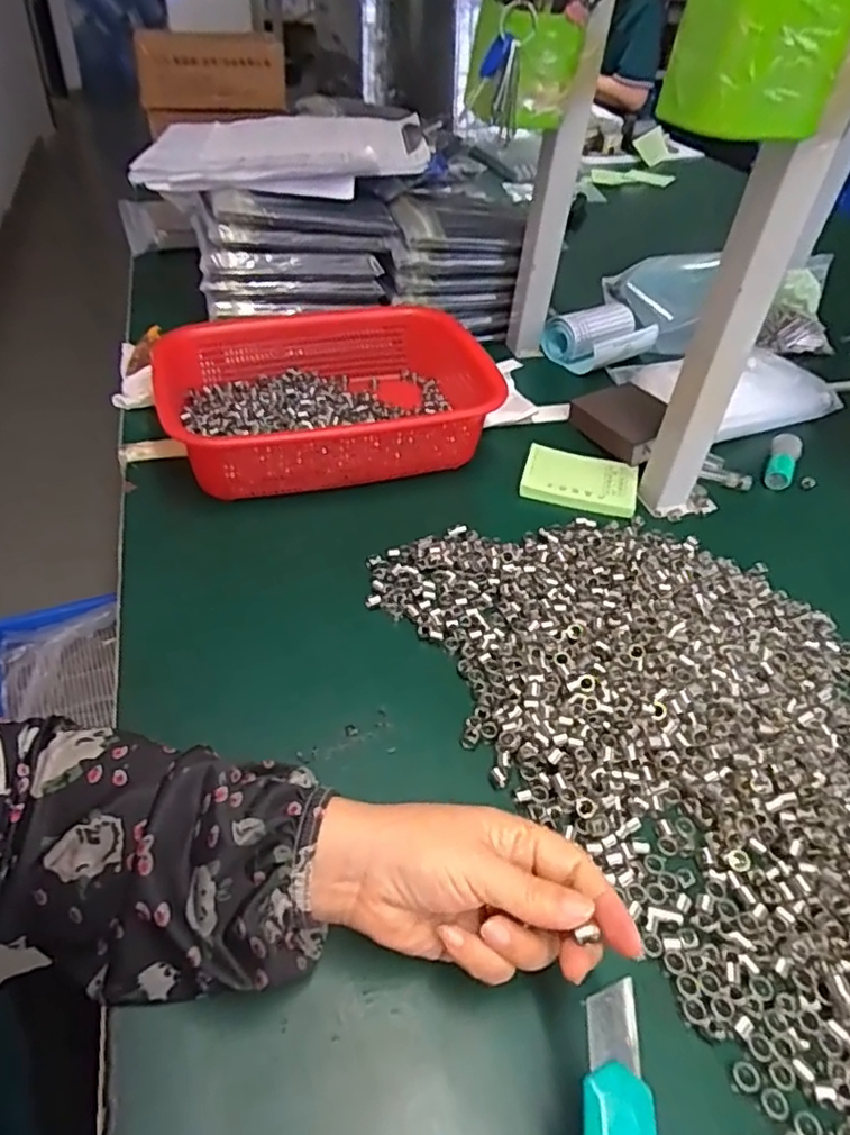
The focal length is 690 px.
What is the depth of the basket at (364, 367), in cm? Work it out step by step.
Edges: (156, 414), (505, 382)
True size ≈ 31.5 cm
Apparent size = √((505 - 156)² + (414 - 382)²) = 350 px
Depth = focal length × true size / apparent size = 690 × 31.5 / 350 = 62.1 cm
